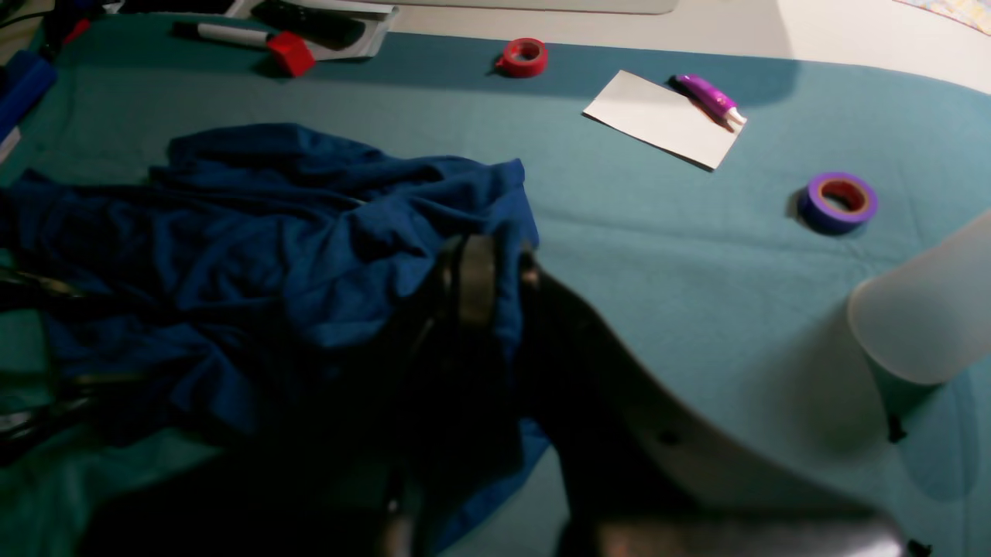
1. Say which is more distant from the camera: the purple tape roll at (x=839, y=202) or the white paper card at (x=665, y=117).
the white paper card
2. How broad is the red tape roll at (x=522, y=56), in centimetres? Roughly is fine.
about 5 centimetres
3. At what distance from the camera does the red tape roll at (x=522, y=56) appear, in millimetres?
about 455 millimetres
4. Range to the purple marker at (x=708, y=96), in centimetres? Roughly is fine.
about 40 centimetres
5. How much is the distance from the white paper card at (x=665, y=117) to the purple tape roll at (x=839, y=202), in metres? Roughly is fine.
about 0.16 metres
